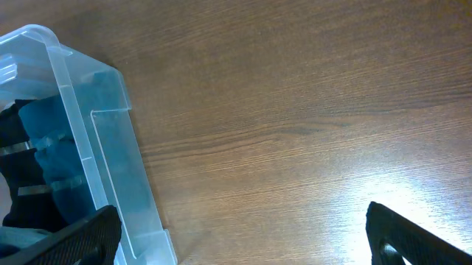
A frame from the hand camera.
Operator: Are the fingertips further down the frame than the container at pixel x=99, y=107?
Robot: yes
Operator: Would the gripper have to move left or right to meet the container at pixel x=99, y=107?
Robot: left
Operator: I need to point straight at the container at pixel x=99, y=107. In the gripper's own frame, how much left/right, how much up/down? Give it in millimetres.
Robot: 175 left, 28 down
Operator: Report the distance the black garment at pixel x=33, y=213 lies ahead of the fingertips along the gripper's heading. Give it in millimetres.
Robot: 196
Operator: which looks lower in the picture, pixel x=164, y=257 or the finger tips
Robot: pixel x=164, y=257
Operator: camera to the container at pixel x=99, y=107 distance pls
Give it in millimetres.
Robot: 306
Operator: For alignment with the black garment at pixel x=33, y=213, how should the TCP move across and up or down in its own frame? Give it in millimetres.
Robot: 300 left, 187 down
